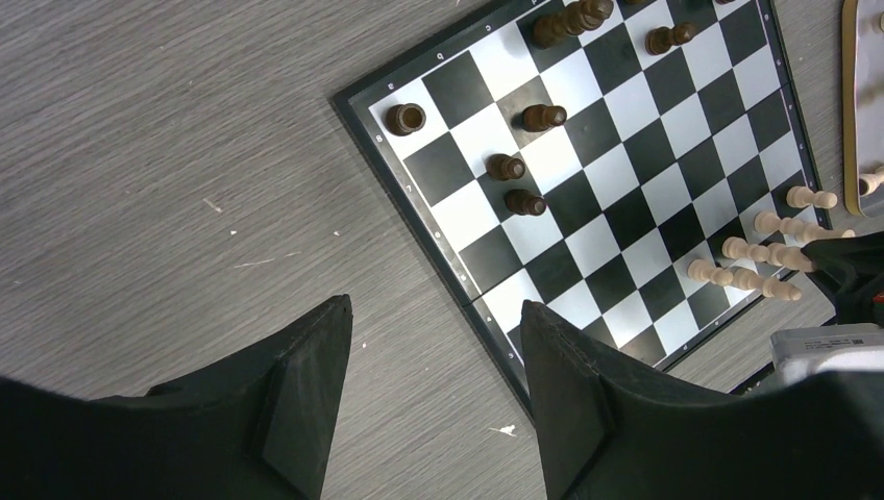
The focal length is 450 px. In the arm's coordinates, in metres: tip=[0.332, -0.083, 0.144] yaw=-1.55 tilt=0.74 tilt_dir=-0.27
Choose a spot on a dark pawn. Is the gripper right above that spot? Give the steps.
Dark pawn: at (525, 203)
Where the gripper would land: (380, 245)
Offset right in the picture ≈ 0.077 m
Offset up in the picture ≈ 0.026 m
Picture right, in the arm's axes = (cos(yaw), sin(yaw)) = (cos(-1.55), sin(-1.55)) = (0.021, -1.000)
Picture up, in the arm's axes = (-sin(yaw), cos(yaw)) = (1.000, 0.021)
Move = offset right * picture right + offset up * picture up = 0.077 * (0.021, -1.000) + 0.026 * (1.000, 0.021) = (0.028, -0.076) m
Target = tip + move = (0.332, -0.083) + (0.028, -0.076) = (0.360, -0.159) m
Length of the move = sqrt(0.028^2 + (-0.076)^2) = 0.081 m
Lined up (within 0.02 m)? 0.081 >= 0.02, so no
